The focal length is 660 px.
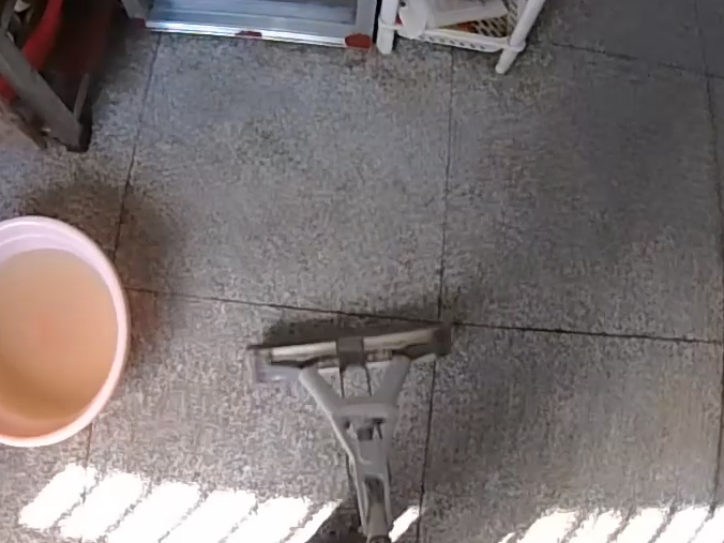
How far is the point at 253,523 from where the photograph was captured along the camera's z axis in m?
1.10

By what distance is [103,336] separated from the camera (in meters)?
0.99

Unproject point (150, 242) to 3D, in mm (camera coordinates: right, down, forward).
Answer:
(-396, -52, 1192)

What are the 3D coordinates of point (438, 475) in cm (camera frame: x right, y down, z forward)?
(13.9, 36.4, 113.4)

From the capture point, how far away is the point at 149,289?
1162mm

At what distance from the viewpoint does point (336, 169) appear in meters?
1.23

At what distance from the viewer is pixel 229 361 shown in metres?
1.14

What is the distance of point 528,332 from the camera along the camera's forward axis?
3.929 feet

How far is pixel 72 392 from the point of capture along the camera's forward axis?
0.97 metres

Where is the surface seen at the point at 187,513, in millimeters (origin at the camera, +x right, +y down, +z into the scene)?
(-307, 437, 1095)

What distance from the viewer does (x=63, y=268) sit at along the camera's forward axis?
0.97 meters

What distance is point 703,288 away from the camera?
4.048 ft
